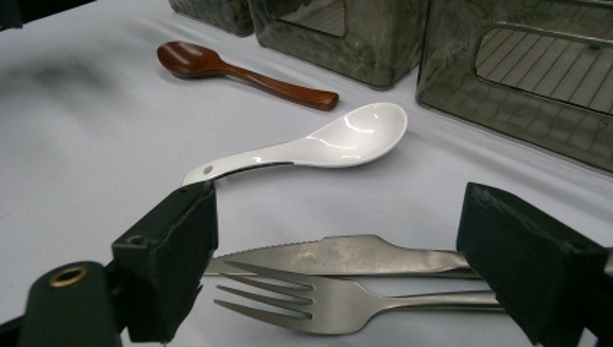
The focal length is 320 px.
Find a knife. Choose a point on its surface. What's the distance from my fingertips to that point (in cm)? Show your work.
Where the fingertips would meet: pixel (331, 191), depth ≈ 11.2 cm
Knife: pixel (356, 255), depth ≈ 14.3 cm
Ahead = object depth - fingertip depth = 14.3 - 11.2 = 3.1 cm
Right of the fingertips ≈ 1.4 cm
Down from the fingertips ≈ 3.1 cm
Total distance = sqrt(ahead^2 + right^2 + down^2) = sqrt(3.1^2 + 1.4^2 + 3.1^2) = 4.6 cm
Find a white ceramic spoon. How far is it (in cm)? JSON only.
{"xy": [360, 136], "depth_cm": 18.2}
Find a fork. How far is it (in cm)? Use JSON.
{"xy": [334, 305], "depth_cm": 12.9}
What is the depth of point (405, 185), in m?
0.17
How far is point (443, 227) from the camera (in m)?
0.15
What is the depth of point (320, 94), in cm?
22.0
